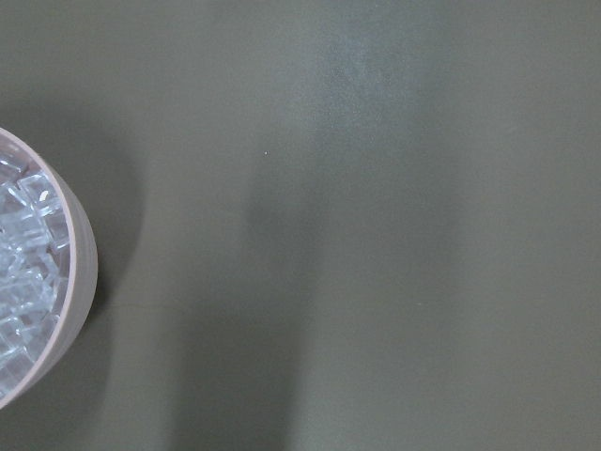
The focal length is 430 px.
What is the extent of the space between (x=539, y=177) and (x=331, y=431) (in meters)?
0.263

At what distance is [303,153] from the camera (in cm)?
36.5

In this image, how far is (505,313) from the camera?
13.43 inches

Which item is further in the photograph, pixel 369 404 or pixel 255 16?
pixel 255 16

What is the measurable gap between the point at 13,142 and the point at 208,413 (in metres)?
0.236

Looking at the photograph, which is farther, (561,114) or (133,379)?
(561,114)

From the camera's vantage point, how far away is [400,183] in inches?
14.12

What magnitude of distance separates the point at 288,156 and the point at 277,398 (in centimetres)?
19.4

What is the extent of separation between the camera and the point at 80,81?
37.9cm

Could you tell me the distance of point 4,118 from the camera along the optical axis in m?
0.376

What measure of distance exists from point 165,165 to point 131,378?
173 millimetres

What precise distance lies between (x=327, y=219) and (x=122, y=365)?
200 mm

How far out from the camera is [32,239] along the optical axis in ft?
0.995

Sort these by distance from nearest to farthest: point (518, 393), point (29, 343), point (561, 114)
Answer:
point (29, 343), point (518, 393), point (561, 114)

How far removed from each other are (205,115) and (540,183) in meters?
0.285

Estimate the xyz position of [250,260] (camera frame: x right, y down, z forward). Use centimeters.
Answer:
(-4.2, 3.0, 35.2)

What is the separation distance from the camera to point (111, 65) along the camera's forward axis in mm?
381

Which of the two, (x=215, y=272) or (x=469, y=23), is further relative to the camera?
(x=469, y=23)

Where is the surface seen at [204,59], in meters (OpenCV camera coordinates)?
(-0.085, -0.144, 0.380)

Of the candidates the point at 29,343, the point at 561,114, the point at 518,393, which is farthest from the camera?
the point at 561,114

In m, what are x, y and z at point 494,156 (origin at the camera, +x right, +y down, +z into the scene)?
(0.160, -0.056, 0.360)

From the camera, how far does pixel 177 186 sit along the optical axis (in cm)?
36.3

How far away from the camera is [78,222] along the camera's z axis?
11.06 inches
